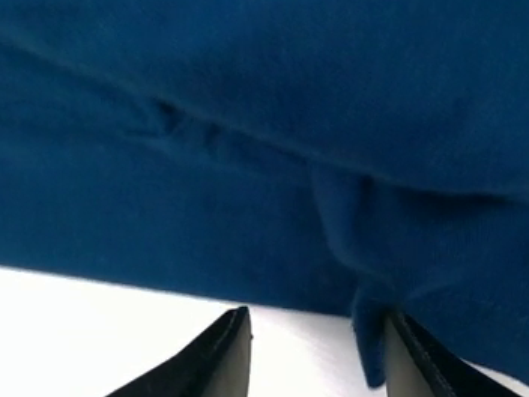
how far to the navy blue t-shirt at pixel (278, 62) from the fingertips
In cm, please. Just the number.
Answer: 8
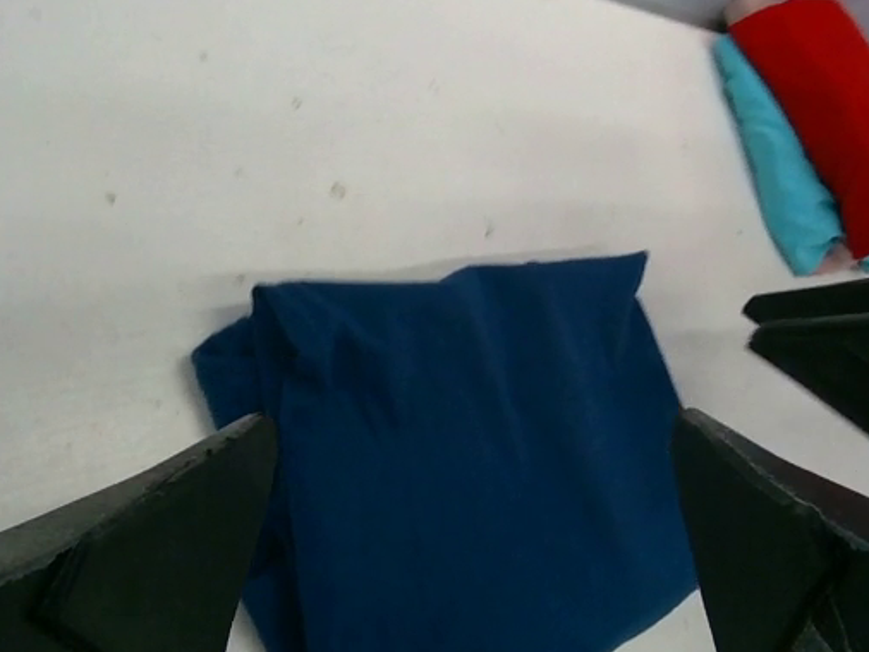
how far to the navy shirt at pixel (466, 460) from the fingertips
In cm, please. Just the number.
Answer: 16
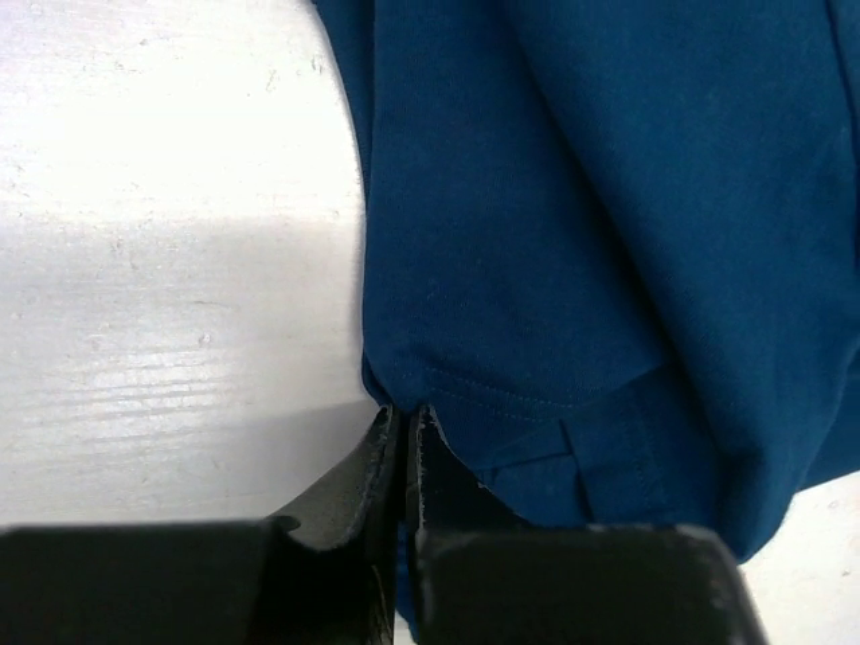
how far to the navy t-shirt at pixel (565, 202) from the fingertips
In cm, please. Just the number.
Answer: 7
